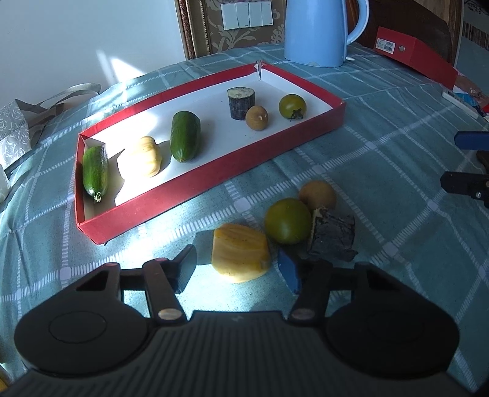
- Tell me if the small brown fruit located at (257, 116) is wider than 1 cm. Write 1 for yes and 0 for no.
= 1
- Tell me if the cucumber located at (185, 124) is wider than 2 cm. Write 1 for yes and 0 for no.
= 1
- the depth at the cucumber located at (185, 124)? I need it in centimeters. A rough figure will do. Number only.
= 23
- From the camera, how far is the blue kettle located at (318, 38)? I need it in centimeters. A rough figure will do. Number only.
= 39
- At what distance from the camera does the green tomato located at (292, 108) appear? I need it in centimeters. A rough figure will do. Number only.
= 25
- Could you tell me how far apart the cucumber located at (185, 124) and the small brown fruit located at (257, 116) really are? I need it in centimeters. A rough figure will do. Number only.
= 8
